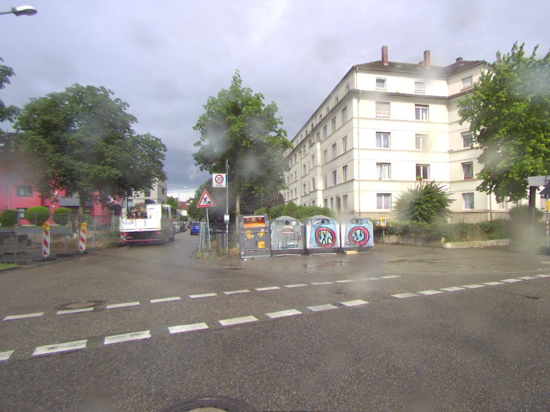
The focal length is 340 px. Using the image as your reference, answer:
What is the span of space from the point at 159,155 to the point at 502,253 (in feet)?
69.7

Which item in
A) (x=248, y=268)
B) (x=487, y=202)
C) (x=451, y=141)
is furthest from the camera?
(x=451, y=141)

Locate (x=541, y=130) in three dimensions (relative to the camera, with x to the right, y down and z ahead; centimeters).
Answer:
(1360, -373, 1659)

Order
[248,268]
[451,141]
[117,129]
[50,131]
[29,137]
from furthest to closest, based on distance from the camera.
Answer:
[451,141] → [117,129] → [50,131] → [29,137] → [248,268]

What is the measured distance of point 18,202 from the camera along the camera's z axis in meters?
45.4

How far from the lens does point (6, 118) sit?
1367 centimetres

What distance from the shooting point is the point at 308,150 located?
4769cm

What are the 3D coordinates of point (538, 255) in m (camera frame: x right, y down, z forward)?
(9.55, 1.74, 11.73)

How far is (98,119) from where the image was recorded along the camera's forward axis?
2383cm

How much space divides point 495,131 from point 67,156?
25.7 meters

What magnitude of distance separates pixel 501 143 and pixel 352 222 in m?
10.3

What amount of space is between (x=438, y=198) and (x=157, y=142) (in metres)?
19.4

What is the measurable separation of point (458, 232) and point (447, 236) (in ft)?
3.37

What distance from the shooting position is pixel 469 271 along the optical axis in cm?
856

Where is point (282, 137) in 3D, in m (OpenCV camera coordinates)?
(0.32, -2.91, 15.00)

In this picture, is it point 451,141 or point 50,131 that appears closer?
point 50,131

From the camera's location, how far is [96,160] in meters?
22.5

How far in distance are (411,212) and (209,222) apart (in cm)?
1453

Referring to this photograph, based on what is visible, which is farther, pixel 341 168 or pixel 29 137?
pixel 341 168

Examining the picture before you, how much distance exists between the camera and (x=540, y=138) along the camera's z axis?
54.0 ft

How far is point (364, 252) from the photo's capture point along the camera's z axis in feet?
45.4

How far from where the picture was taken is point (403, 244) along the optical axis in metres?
16.8

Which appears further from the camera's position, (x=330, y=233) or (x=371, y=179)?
(x=371, y=179)
